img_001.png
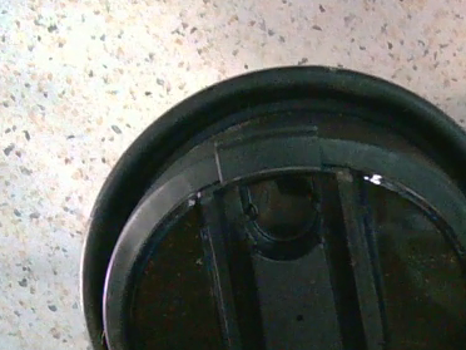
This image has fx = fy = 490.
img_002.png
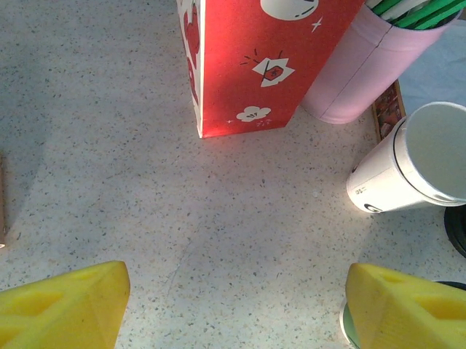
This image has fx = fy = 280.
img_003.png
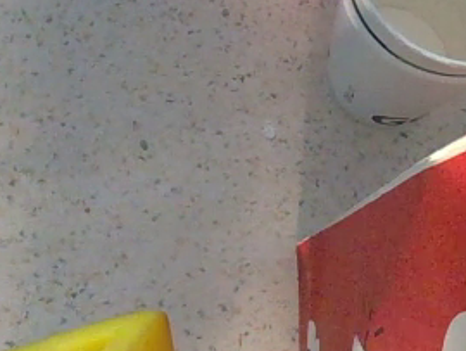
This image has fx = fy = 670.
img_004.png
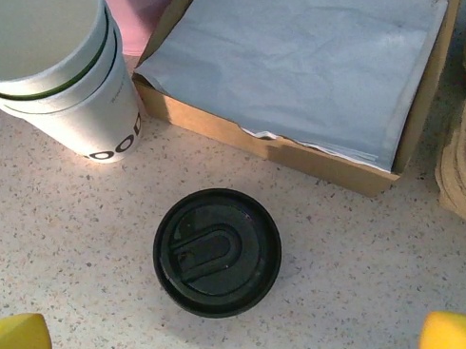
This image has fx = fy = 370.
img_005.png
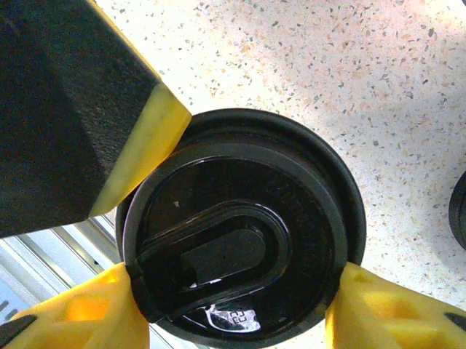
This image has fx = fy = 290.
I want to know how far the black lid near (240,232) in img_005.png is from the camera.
85 mm

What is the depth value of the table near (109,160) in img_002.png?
328 mm

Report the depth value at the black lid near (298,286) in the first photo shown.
80 mm

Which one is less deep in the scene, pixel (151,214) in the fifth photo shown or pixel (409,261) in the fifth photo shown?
Pixel (151,214) in the fifth photo shown

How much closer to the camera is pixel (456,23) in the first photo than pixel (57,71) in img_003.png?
165 mm

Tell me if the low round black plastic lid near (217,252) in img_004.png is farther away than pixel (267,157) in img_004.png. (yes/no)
No

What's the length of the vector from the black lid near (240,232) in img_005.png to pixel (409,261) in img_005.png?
183 mm

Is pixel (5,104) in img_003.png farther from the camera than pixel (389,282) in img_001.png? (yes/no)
Yes

